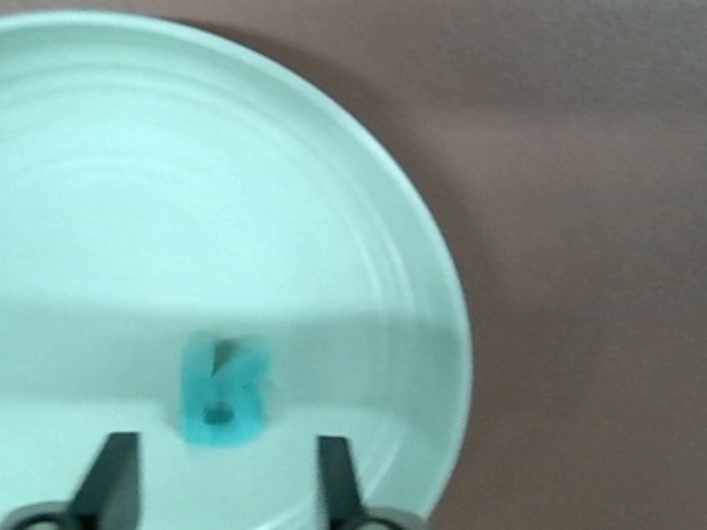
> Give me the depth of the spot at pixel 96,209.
0.192 m
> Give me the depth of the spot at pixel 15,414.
0.213 m
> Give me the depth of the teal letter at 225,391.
0.205 m
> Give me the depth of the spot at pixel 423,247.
0.188 m
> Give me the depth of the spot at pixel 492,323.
0.219 m
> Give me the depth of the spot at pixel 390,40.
0.186 m
